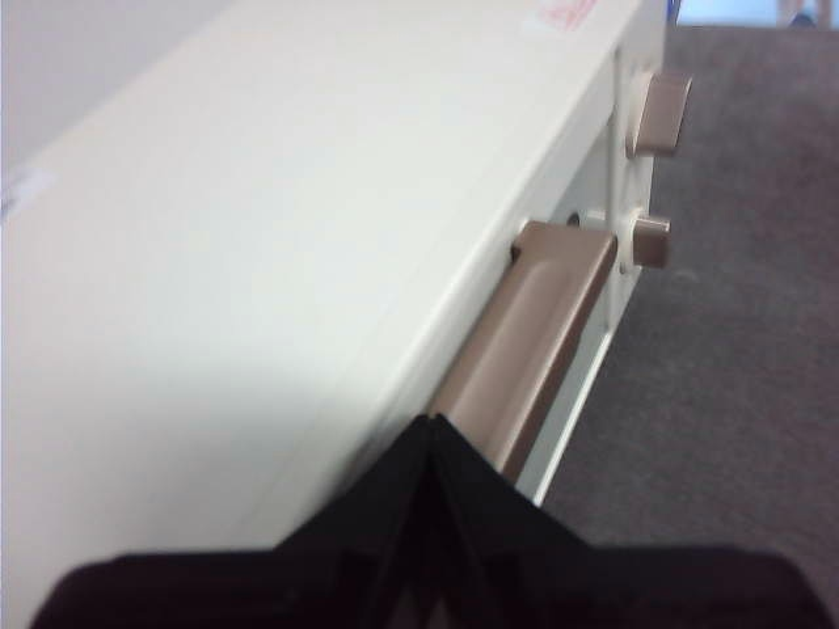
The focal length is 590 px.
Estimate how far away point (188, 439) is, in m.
0.137
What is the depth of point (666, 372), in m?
0.355
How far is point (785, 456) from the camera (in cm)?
30.9
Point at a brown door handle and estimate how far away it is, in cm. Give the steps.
Position in the image: (500, 387)
Endpoints: (480, 319), (570, 361)
Apparent size = √((570 - 480)² + (361 - 319)²) = 99 px
Real size ≈ 2.6 cm
Distance = focal length · real size / apparent size = 590 · 2.6 / 99 = 15.5 cm
